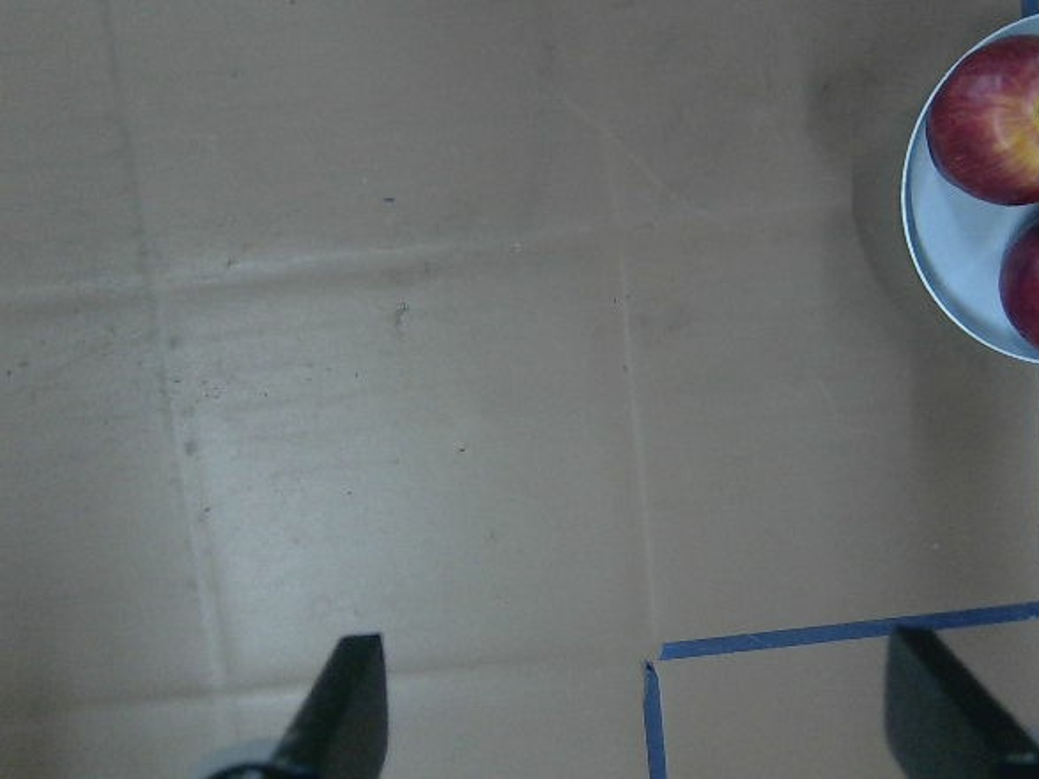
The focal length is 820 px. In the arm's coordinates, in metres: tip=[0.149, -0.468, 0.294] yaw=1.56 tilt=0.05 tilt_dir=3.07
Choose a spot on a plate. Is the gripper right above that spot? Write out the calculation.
Plate: at (958, 234)
Going straight down, the gripper lands at: (592, 436)
Gap right in the picture: about 0.198 m
Gap up in the picture: about 0.108 m
Picture right, in the arm's axes = (cos(yaw), sin(yaw)) = (cos(1.56), sin(1.56)) = (0.011, 1.000)
Picture up, in the arm's axes = (-sin(yaw), cos(yaw)) = (-1.000, 0.011)
Move = gap right * picture right + gap up * picture up = 0.198 * (0.011, 1.000) + 0.108 * (-1.000, 0.011) = (-0.106, 0.199) m
New position = tip + move = (0.149, -0.468) + (-0.106, 0.199) = (0.043, -0.269) m
Length of the move = sqrt((-0.106)^2 + 0.199^2) = 0.225 m
Lined up (within 0.02 m)? 0.225 >= 0.02, so no
